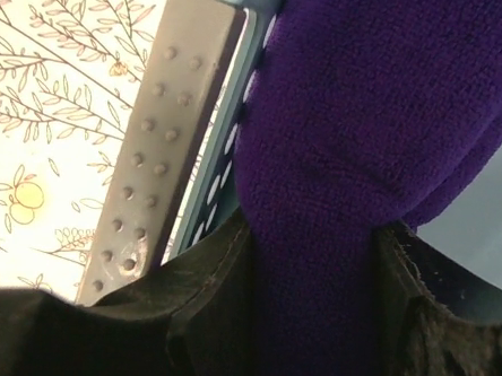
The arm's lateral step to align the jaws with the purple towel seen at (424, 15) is 0.9 inches right.
